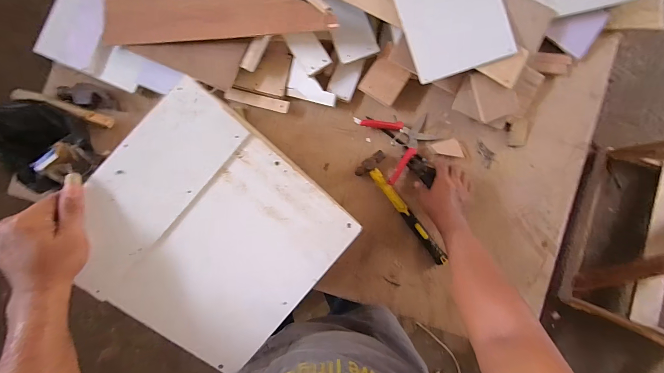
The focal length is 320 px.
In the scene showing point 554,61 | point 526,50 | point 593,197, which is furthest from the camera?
point 593,197

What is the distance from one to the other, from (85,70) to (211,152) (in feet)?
1.65

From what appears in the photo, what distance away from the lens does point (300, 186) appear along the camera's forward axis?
0.44 m

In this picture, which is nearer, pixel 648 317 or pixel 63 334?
pixel 63 334

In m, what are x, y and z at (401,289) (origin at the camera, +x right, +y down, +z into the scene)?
(0.157, 0.233, 0.719)

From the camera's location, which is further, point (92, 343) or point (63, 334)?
point (92, 343)

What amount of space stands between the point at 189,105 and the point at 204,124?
0.03 metres

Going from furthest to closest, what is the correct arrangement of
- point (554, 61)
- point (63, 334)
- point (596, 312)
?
point (596, 312), point (554, 61), point (63, 334)

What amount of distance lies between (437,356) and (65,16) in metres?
1.69

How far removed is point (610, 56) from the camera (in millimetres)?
739

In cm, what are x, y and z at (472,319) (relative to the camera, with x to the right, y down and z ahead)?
(20.3, 19.3, 45.9)

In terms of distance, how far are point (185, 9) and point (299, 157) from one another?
398 millimetres

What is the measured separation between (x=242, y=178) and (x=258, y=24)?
39.5 centimetres

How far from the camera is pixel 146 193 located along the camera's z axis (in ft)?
1.31

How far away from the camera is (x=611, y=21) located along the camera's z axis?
0.75 metres

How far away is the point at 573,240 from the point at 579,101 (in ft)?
3.26

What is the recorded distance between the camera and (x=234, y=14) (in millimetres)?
659

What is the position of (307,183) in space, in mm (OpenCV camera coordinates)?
(-34, -4, 440)

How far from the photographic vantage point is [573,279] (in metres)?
1.43

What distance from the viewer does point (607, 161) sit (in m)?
1.47

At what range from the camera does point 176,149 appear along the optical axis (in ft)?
1.32

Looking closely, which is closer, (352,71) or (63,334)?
(63,334)

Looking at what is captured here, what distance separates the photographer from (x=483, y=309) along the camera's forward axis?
1.482 feet
